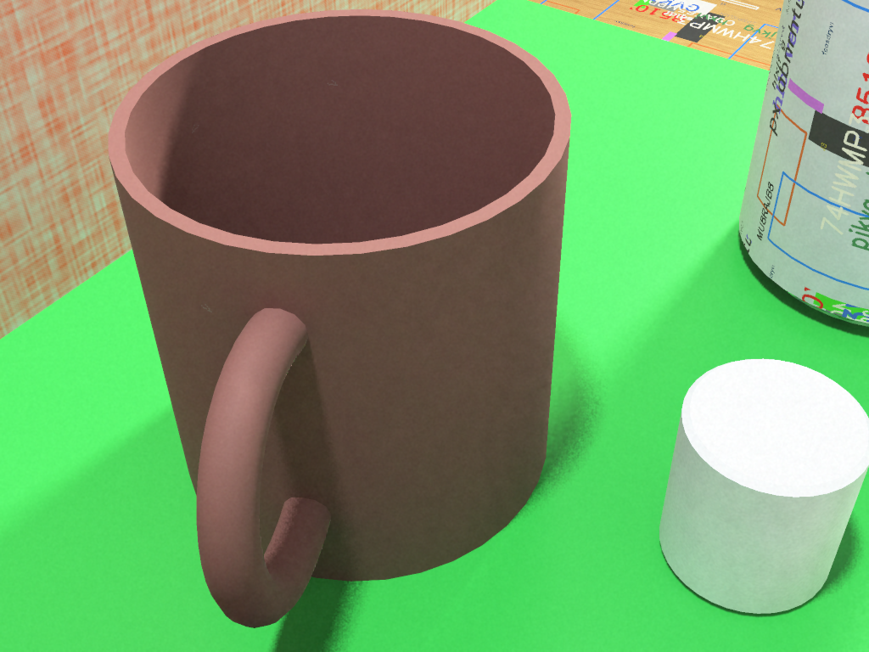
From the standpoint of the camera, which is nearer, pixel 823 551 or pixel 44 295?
pixel 823 551

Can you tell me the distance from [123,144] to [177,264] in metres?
0.028

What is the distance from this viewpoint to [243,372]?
0.171 m

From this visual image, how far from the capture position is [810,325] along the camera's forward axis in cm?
29.1

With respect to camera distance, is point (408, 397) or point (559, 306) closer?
point (408, 397)

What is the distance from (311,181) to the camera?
263 mm

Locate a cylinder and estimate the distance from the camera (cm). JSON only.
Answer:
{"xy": [762, 483], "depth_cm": 20.0}

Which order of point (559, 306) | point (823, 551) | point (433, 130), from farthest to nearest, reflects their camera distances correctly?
1. point (559, 306)
2. point (433, 130)
3. point (823, 551)

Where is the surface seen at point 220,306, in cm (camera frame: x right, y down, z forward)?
(-3.7, -0.3, 18.8)

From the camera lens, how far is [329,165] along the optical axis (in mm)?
261

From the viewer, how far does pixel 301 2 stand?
0.340m

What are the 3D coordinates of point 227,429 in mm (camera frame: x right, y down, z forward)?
(-31, 16, 167)

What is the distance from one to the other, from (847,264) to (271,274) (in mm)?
161

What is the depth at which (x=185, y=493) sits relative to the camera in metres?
0.252

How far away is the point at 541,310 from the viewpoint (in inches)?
8.33

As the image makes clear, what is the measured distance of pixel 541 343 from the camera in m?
0.219

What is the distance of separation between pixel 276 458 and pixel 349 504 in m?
0.018

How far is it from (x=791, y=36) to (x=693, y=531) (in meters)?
0.123
